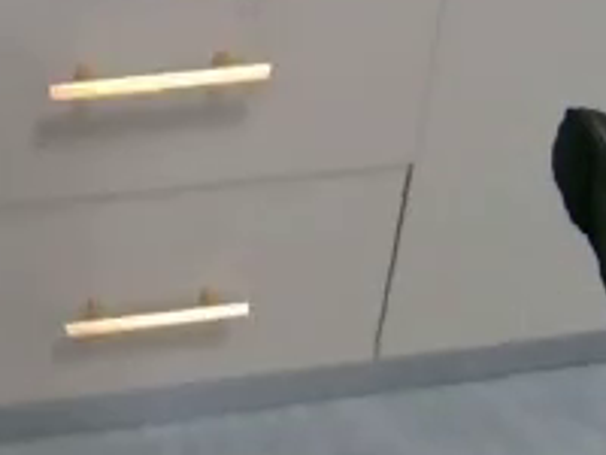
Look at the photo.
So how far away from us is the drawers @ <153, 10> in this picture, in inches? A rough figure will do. 25 inches.
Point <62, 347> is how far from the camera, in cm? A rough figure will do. 79 centimeters.
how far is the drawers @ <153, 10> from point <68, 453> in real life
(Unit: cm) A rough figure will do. 44 centimeters.
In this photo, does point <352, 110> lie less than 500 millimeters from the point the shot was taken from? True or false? False.
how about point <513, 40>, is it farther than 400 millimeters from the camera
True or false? True.
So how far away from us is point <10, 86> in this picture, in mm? 629 millimeters.
